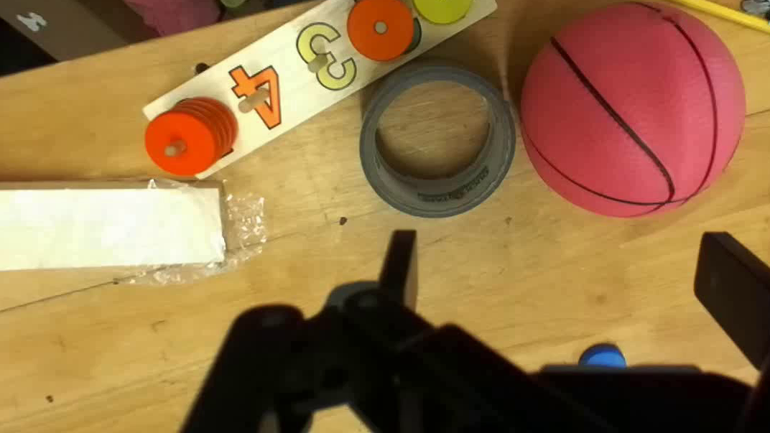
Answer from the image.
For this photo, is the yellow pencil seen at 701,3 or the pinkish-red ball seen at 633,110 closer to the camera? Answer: the pinkish-red ball
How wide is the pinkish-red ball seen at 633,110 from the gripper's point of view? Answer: 11.2 centimeters
